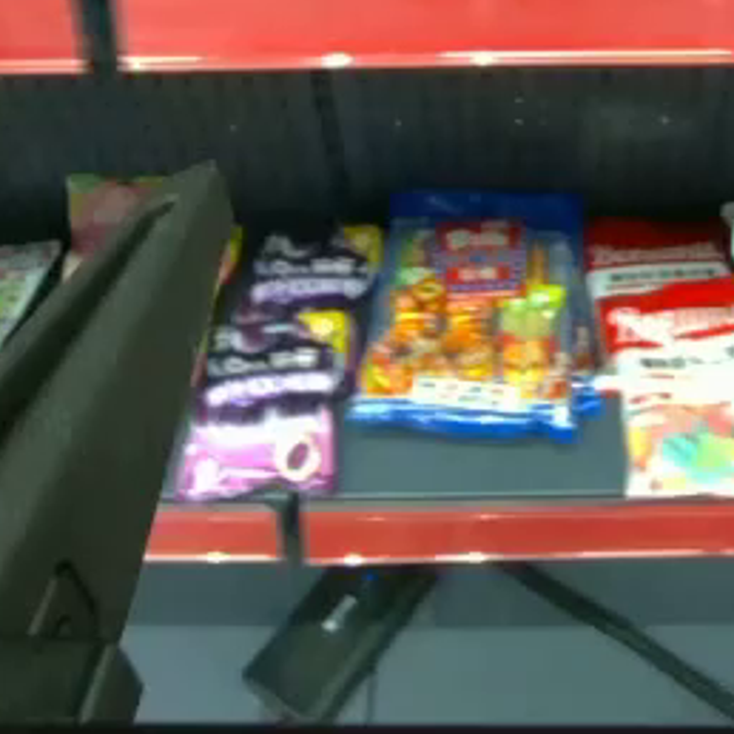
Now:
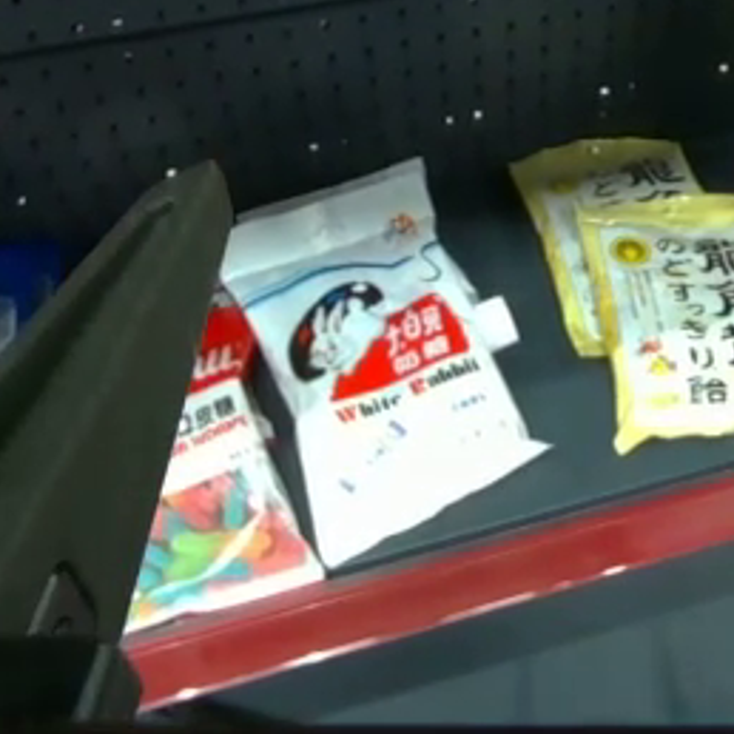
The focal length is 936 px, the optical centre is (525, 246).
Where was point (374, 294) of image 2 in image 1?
out of view
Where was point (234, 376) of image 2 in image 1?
out of view
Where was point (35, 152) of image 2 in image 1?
[602, 128]
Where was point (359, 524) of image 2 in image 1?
out of view
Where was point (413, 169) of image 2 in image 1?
out of view
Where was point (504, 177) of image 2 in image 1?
out of view
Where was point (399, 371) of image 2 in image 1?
out of view
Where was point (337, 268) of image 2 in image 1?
out of view
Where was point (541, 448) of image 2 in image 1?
out of view
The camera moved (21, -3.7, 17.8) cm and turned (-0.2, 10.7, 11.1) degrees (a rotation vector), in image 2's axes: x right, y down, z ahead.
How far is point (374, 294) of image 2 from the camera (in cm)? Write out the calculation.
In image 1: out of view, so can't triangulate
Depth by eye ≈ 56.6 cm
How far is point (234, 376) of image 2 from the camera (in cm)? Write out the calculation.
In image 1: out of view, so can't triangulate
Depth by eye ≈ 51.9 cm
